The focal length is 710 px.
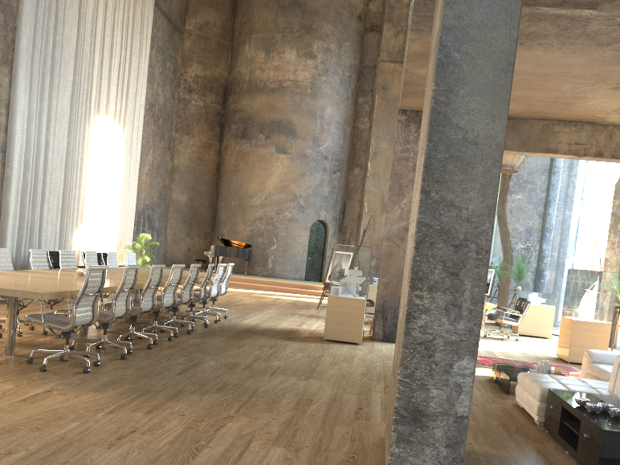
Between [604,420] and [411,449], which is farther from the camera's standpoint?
[604,420]

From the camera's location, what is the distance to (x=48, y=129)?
1616 centimetres

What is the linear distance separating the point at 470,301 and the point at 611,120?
27.2 ft

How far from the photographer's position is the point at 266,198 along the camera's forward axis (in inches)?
1014

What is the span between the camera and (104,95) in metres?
19.3

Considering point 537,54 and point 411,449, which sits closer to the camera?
point 411,449

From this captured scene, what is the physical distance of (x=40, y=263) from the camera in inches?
373

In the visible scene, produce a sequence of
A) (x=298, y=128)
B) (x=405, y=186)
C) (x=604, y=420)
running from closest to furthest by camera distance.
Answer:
1. (x=604, y=420)
2. (x=405, y=186)
3. (x=298, y=128)

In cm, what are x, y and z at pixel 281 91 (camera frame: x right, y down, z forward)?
(-104, -498, 2585)

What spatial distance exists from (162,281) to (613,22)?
19.8 ft

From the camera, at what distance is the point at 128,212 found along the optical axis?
71.2 feet

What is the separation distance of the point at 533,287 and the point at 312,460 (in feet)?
47.8

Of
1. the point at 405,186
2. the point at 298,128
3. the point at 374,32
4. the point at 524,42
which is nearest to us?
the point at 524,42

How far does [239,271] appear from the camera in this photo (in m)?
25.9

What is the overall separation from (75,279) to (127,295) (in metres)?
0.74

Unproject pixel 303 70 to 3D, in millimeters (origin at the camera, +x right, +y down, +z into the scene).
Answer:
(-265, -5722, 25874)

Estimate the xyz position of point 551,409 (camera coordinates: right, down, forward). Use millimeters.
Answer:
(2090, 1531, 6106)

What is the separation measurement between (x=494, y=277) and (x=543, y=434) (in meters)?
15.2

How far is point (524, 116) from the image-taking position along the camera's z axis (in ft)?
38.3

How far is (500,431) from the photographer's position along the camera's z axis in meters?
5.98

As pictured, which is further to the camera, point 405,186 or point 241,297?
point 241,297

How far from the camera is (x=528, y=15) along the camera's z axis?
7232 mm

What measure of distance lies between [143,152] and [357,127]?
337 inches
